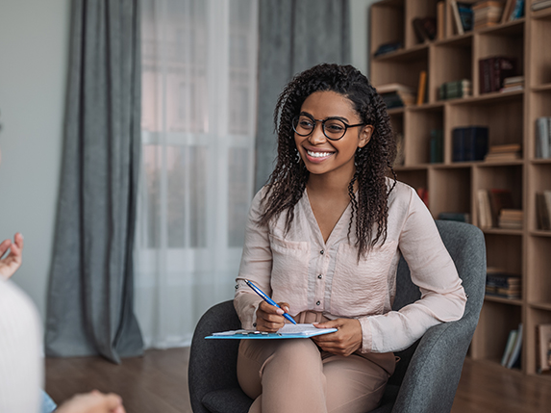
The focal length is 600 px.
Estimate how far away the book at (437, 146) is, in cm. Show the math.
Edge pixels: (436, 128), (436, 163)
Physical span ≈ 21.2 cm
Span in the image = 163 - 128 = 35 px
Depth = focal length * physical span / span in the image = 600 * 21.2 / 35 = 363.4 cm
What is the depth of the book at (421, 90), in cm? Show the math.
Edge pixels: (424, 70), (420, 105)
Physical span ≈ 22.2 cm
Span in the image = sqrt((424 - 420)^2 + (105 - 70)^2) = 35 px
Depth = focal length * physical span / span in the image = 600 * 22.2 / 35 = 380.6 cm
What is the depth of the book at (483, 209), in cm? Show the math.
Edge pixels: (481, 189), (486, 228)
Physical span ≈ 22.3 cm
Span in the image = sqrt((486 - 481)^2 + (228 - 189)^2) = 39 px
Depth = focal length * physical span / span in the image = 600 * 22.3 / 39 = 343.1 cm
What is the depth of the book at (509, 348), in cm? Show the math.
Edge pixels: (514, 329), (503, 366)
Physical span ≈ 20.6 cm
Span in the image = sqrt((514 - 503)^2 + (366 - 329)^2) = 39 px
Depth = focal length * physical span / span in the image = 600 * 20.6 / 39 = 316.9 cm
